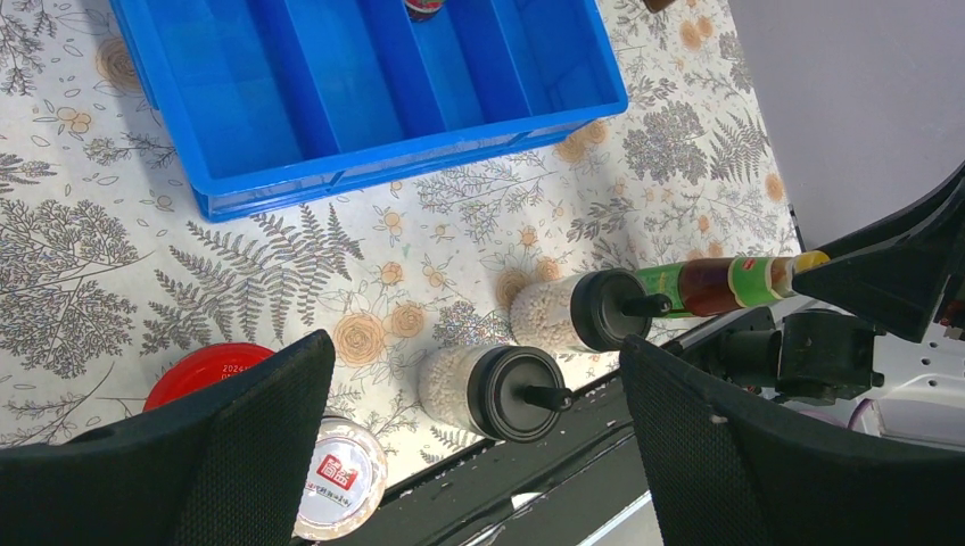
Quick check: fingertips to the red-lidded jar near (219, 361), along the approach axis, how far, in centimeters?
4.9 centimeters
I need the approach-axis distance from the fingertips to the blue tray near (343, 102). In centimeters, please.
27.0 centimeters
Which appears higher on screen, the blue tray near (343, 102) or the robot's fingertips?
The blue tray near (343, 102)
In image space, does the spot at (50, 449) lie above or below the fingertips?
Below
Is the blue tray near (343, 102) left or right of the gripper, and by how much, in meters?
0.110 meters to the left
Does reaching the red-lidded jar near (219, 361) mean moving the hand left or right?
Left
